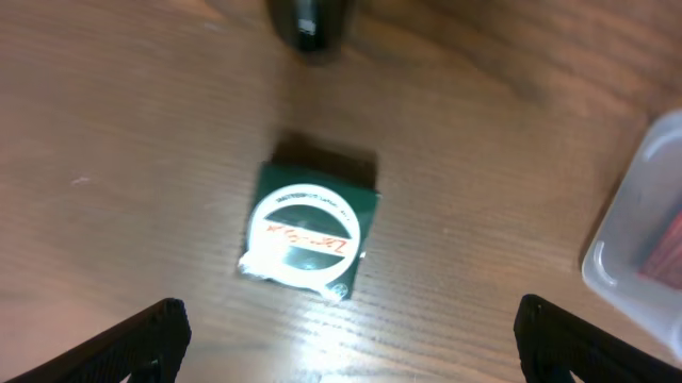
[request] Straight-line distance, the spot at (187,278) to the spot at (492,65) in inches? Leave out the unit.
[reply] 8.4
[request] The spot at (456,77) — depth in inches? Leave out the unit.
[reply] 7.3
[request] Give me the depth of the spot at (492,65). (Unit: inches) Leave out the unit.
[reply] 7.3
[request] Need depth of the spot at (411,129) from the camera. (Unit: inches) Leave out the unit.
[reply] 7.5
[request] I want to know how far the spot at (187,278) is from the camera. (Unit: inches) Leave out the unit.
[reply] 8.1
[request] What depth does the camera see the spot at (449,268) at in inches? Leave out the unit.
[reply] 8.3
